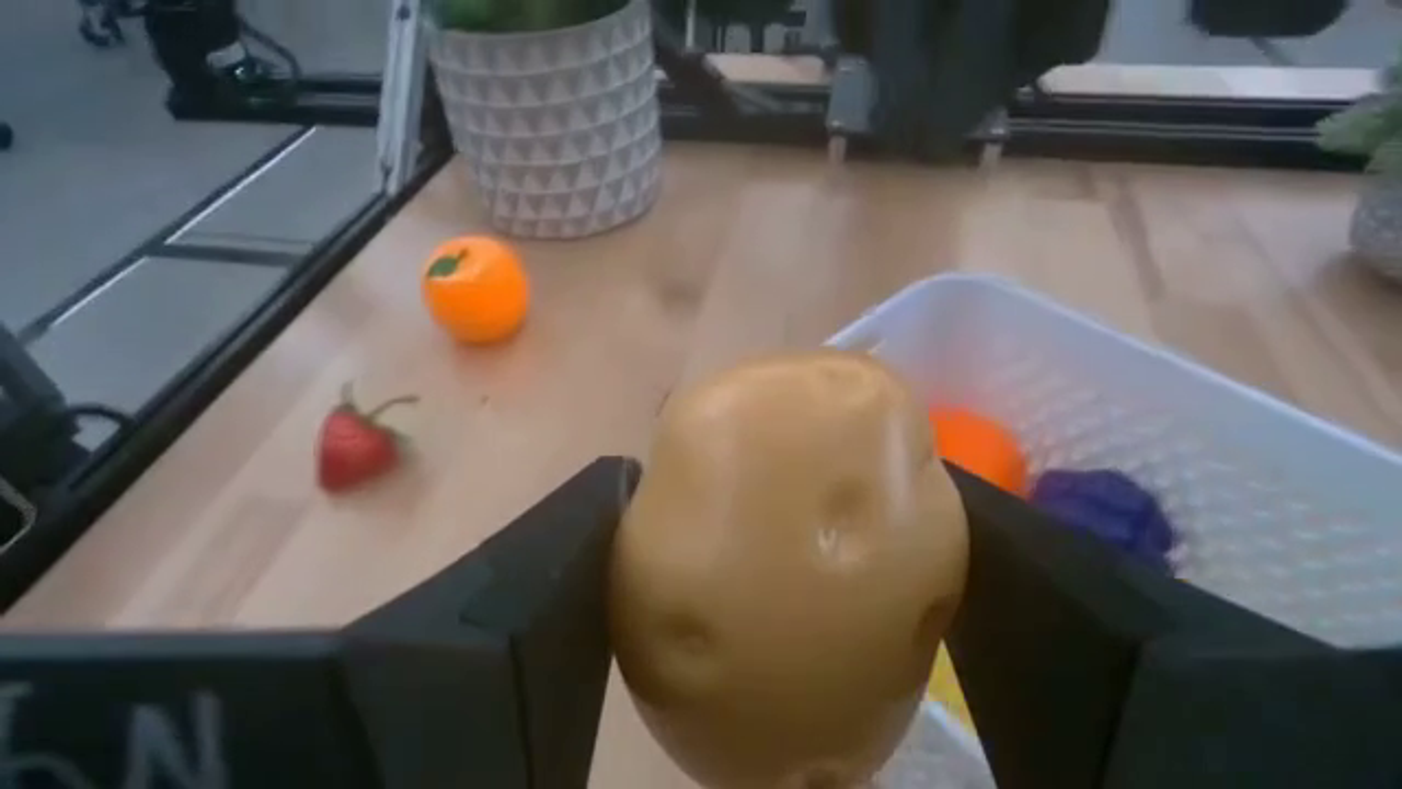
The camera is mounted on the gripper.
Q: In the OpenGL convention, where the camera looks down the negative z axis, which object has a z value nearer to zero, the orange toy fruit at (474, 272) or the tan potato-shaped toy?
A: the tan potato-shaped toy
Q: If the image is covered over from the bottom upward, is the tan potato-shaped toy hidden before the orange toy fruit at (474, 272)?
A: yes
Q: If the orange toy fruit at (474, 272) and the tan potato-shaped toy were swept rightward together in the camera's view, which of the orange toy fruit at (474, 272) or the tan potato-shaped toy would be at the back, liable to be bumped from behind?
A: the orange toy fruit
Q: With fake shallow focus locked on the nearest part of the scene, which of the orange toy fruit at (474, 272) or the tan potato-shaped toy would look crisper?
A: the tan potato-shaped toy
